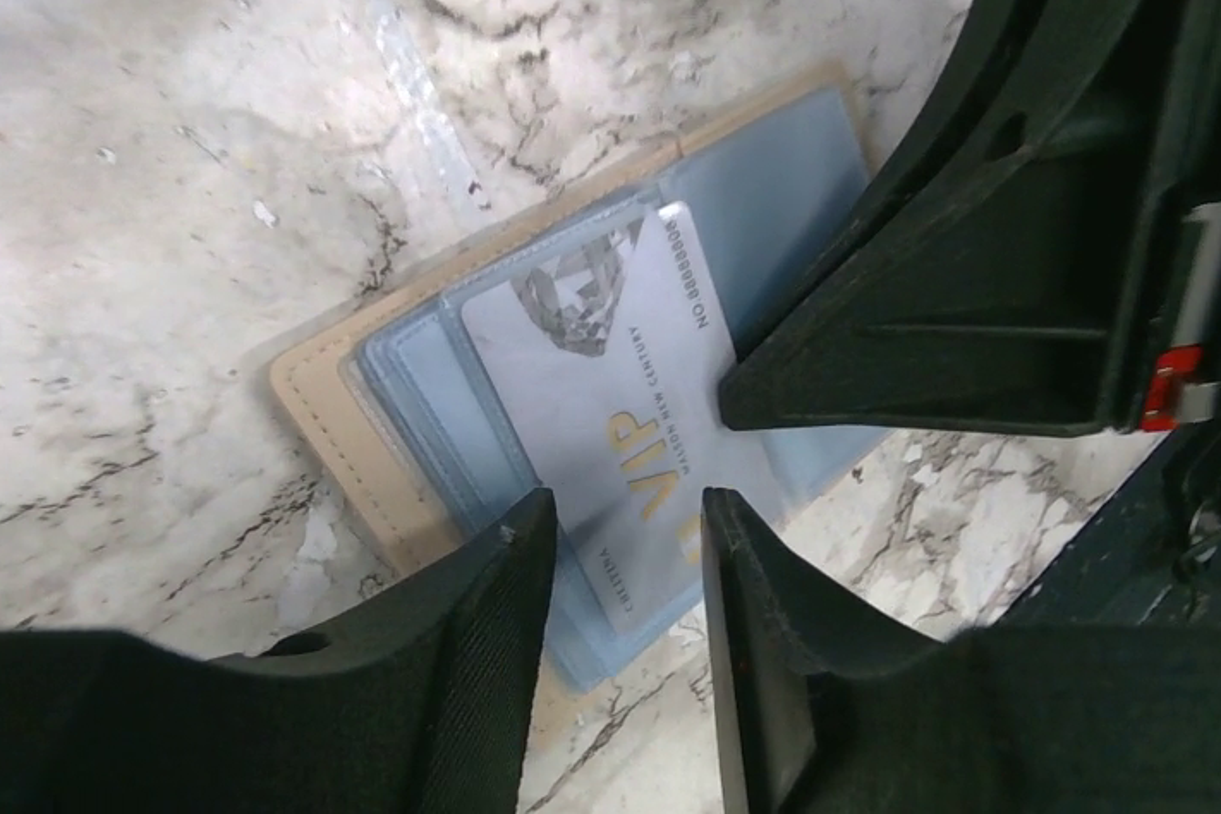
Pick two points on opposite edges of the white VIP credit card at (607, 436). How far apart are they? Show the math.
True size ≈ 4.8 cm
Opposite edges: (535, 471), (717, 384)
Size in pixels = √((717 - 535)² + (471 - 384)²) = 202 px
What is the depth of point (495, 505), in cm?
15.4
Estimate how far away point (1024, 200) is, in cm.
14.2
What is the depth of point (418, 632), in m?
0.076
